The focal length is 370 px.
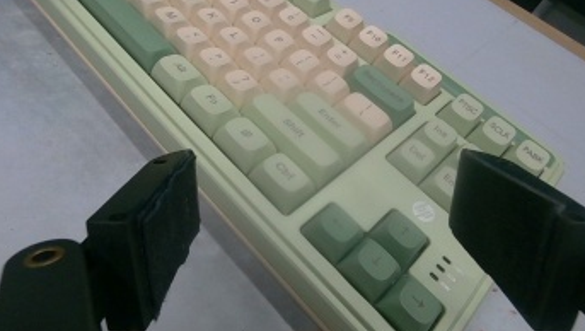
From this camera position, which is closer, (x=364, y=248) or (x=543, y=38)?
(x=364, y=248)

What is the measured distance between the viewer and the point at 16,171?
0.151 metres

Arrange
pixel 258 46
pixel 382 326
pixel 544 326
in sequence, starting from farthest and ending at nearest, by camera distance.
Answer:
pixel 258 46 → pixel 382 326 → pixel 544 326

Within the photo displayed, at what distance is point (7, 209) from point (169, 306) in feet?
0.240

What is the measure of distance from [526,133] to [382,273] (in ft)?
0.419

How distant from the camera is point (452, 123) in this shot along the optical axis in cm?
19.0

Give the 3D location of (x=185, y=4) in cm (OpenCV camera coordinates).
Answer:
(-5.8, -8.6, 19.8)

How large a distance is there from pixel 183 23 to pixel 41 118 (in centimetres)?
8.0

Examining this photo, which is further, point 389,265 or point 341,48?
point 341,48

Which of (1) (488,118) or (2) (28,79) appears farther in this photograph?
(1) (488,118)

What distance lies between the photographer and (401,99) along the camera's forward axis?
0.184 metres

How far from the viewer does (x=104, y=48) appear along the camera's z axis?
17.8 cm

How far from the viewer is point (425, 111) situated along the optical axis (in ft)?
0.635

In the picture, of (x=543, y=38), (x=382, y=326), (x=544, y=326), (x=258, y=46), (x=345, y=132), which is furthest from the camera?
(x=543, y=38)

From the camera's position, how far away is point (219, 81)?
174 mm

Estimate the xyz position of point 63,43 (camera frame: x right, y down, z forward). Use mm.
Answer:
(-124, -66, 200)

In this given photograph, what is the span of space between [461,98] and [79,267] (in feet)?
0.608

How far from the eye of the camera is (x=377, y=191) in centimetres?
15.9

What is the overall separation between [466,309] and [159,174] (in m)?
0.120

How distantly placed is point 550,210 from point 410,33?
0.864 feet

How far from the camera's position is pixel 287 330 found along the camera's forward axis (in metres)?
0.140

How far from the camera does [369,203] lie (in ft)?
0.508

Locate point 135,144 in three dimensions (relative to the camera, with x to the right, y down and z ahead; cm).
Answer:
(-7.3, -1.0, 17.3)
